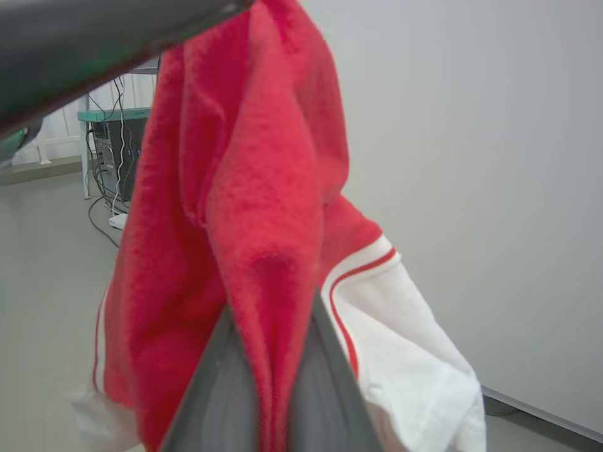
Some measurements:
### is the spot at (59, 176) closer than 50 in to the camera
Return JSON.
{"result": false}

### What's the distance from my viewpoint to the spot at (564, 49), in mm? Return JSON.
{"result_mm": 438}

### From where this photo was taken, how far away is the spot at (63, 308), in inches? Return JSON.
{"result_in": 34.6}

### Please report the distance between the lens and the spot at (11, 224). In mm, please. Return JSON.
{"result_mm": 1378}

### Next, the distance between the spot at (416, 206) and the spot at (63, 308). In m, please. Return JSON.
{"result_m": 1.033}

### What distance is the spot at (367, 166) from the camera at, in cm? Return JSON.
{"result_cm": 63.8}

